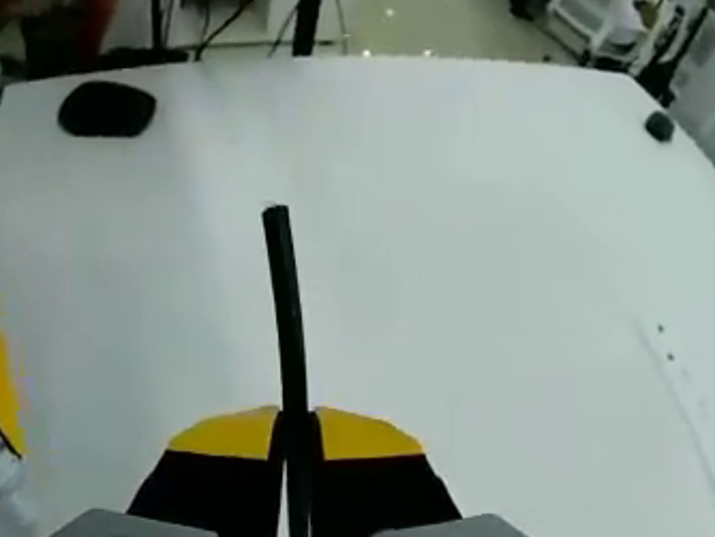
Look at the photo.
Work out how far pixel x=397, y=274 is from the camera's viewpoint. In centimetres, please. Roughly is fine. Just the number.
37
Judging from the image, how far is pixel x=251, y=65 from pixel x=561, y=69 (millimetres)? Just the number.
594
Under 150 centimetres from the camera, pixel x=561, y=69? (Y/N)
Y
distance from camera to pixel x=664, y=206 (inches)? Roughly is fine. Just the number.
22
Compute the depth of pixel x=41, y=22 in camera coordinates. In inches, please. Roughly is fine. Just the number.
35
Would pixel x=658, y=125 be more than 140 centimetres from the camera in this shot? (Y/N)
N
